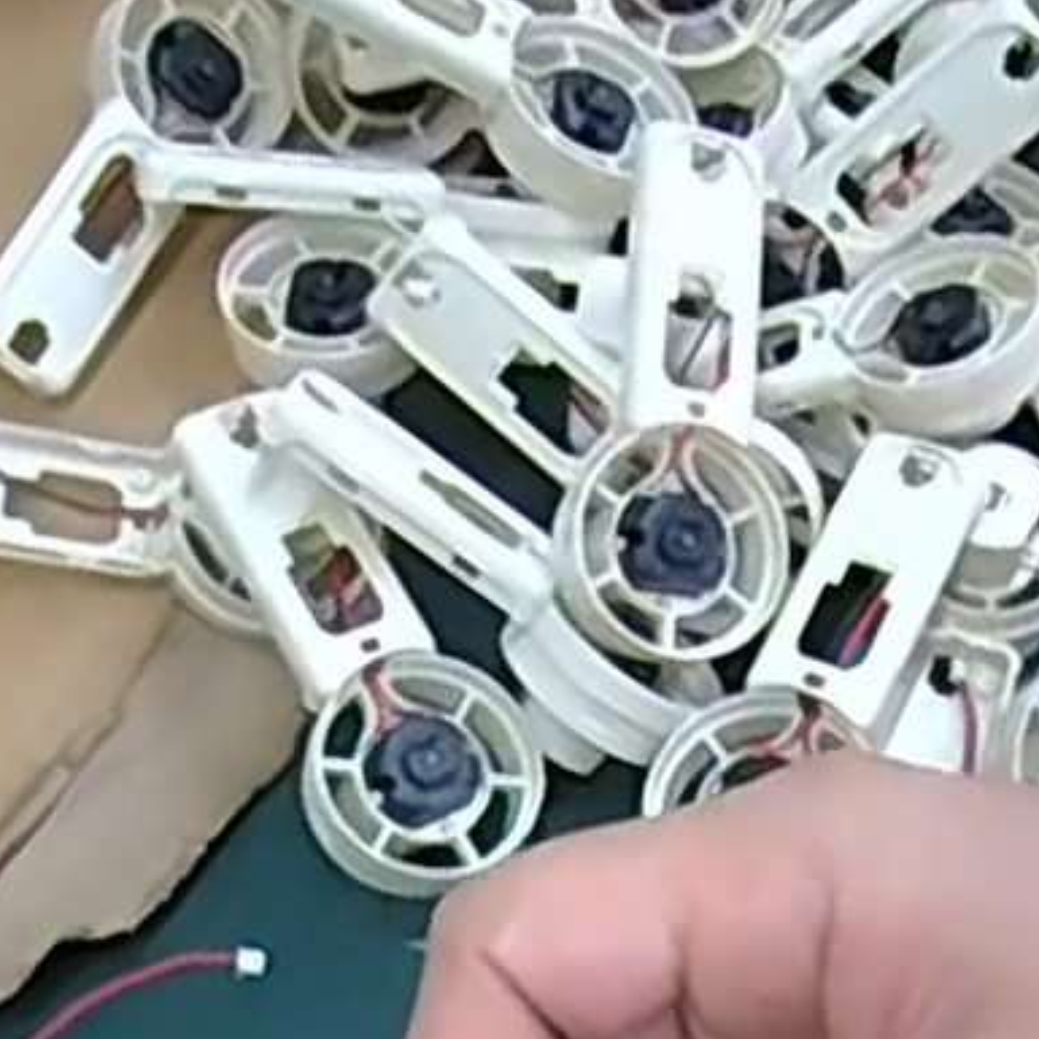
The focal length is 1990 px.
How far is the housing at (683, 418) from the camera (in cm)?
35.0
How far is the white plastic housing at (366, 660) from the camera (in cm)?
34.5
